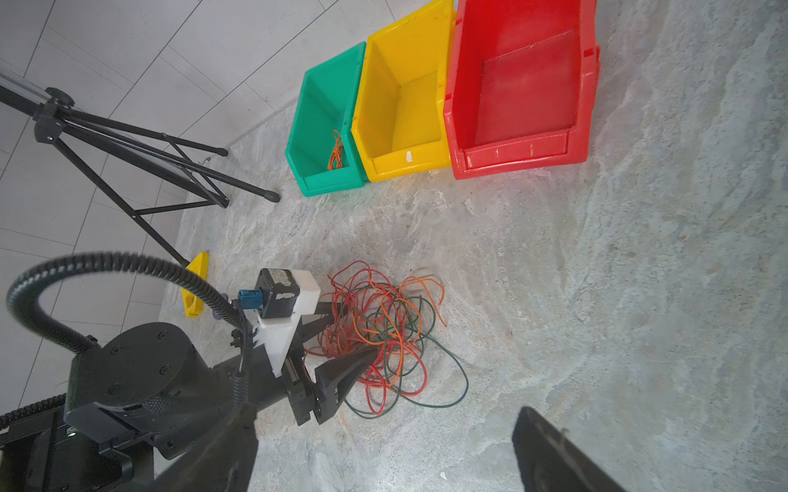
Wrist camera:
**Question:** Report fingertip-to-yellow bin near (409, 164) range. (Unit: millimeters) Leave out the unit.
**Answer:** 300

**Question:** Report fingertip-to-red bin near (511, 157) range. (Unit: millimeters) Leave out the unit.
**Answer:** 268

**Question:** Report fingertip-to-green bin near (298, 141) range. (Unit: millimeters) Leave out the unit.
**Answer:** 421

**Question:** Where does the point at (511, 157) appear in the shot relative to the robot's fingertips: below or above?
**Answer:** above

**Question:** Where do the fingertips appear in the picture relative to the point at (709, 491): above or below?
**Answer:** above

